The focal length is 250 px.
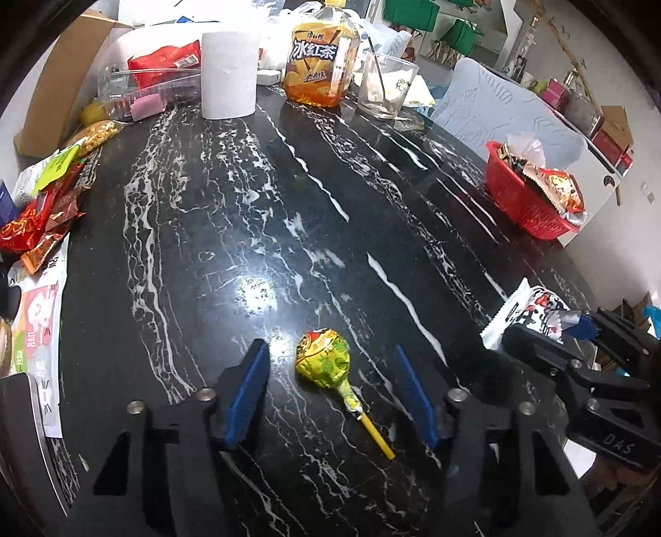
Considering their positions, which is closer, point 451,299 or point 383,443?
point 383,443

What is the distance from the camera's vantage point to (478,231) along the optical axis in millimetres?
226

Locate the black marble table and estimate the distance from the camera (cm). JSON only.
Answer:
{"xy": [231, 215], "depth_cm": 17.3}

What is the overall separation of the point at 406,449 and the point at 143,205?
0.255m

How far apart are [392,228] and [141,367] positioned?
0.199 metres

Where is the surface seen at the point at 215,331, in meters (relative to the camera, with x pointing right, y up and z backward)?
(-0.062, -0.028, -0.126)

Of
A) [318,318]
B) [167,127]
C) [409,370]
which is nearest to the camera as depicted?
[409,370]

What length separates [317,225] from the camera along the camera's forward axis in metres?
0.182

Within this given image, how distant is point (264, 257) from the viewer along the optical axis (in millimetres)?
159

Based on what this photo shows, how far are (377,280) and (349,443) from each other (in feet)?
0.335

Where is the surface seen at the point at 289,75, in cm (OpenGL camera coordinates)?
(-6.1, 31.2, -29.2)

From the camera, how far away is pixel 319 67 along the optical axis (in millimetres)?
272

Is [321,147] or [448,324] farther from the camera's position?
[321,147]

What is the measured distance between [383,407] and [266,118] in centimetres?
34.1

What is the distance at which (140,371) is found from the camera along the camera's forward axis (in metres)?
0.103

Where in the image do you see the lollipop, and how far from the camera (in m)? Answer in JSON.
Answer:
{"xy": [323, 358], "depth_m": 0.107}

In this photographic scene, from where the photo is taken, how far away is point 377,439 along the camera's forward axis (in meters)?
0.106

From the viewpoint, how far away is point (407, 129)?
1.137ft

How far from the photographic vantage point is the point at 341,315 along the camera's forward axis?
0.482 feet
